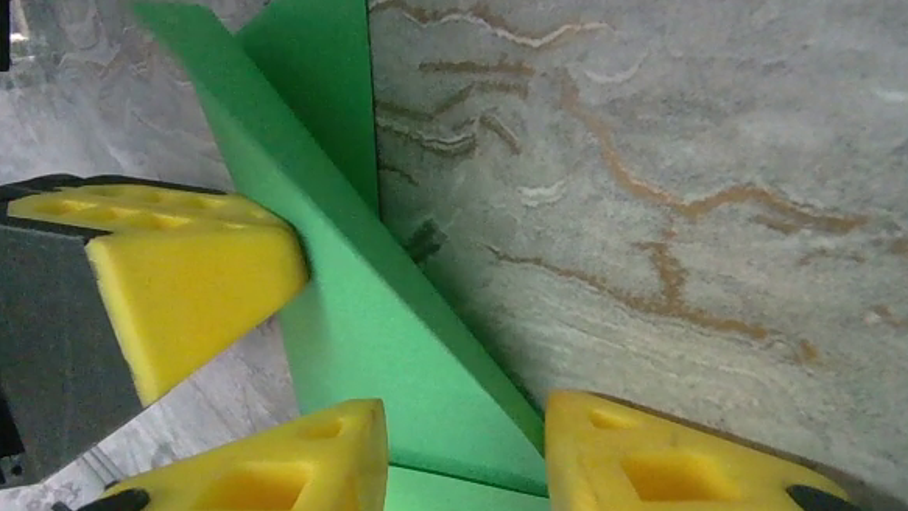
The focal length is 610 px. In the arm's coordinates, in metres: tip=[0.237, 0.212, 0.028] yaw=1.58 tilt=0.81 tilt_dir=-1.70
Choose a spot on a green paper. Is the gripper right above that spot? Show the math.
Green paper: pixel (373, 332)
Where the gripper would land: (510, 393)
Offset right in the picture ~ -0.036 m
Offset up in the picture ~ -0.004 m
Picture right, in the arm's axes = (cos(yaw), sin(yaw)) = (cos(1.58), sin(1.58)) = (-0.009, 1.000)
Picture up, in the arm's axes = (-sin(yaw), cos(yaw)) = (-1.000, -0.009)
Move = offset right * picture right + offset up * picture up = -0.036 * (-0.009, 1.000) + (-0.004) * (-1.000, -0.009) = (0.004, -0.036) m
Target = tip + move = (0.237, 0.212) + (0.004, -0.036) = (0.241, 0.176) m
Distance to move = sqrt(0.004**2 + (-0.036)**2) = 0.036 m
Lined up (within 0.02 m)? 0.036 >= 0.02, so no
